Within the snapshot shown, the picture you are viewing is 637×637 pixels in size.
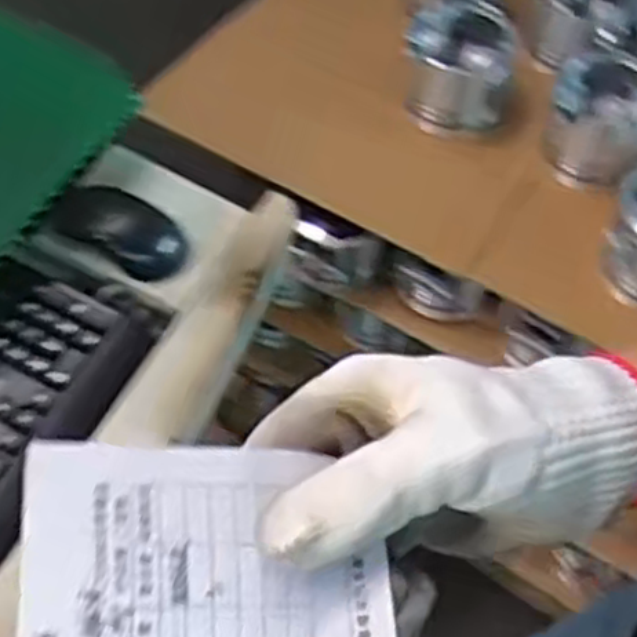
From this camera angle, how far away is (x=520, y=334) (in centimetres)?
98.7

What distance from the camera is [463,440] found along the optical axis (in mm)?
276

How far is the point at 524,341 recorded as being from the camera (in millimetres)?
990

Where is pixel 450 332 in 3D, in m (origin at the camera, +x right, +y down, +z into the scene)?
(0.141, 0.015, 1.055)

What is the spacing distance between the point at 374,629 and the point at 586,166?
809 millimetres

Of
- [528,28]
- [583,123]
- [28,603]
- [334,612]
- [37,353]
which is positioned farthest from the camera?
[528,28]

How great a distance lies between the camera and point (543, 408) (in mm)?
294

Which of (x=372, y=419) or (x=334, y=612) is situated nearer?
(x=334, y=612)

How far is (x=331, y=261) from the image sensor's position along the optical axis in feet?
3.464

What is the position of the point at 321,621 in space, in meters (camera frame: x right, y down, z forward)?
(0.001, 0.083, 0.272)

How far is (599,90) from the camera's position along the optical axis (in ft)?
3.327

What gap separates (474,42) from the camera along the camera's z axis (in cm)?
105.8

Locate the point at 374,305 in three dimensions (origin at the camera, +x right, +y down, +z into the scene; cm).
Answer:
(6.1, -1.4, 107.2)

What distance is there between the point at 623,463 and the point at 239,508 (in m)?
0.122

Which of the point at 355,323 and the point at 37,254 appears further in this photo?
the point at 355,323

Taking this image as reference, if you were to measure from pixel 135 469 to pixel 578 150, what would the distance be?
0.812m

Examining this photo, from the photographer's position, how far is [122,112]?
0.883 meters

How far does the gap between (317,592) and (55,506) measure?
0.244 ft

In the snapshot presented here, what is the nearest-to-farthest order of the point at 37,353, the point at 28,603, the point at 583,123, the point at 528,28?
the point at 28,603 < the point at 37,353 < the point at 583,123 < the point at 528,28

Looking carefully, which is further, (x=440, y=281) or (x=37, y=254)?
(x=440, y=281)

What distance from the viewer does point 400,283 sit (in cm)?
103.9

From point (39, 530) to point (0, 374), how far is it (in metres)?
0.553
